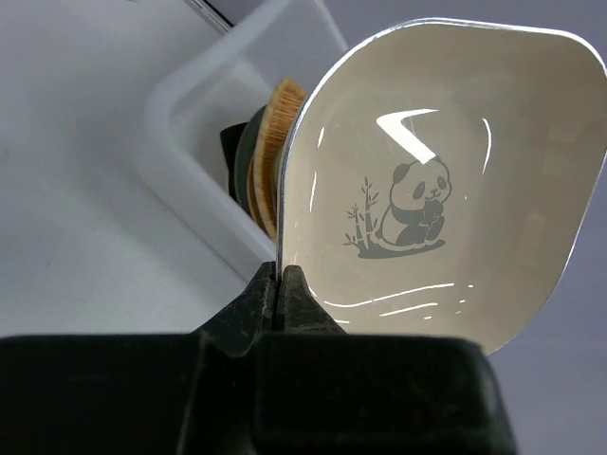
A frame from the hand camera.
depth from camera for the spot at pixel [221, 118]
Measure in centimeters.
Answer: That's 46.8 cm.
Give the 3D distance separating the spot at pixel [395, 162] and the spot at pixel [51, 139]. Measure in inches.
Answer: It comes to 12.3 in.
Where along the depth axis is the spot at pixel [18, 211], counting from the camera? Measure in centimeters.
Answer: Looks like 30.3 cm.
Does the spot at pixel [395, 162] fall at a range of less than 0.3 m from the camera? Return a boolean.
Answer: True
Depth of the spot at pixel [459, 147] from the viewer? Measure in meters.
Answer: Looks like 0.172 m.
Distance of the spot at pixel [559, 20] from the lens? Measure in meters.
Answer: 0.415 m from the camera.
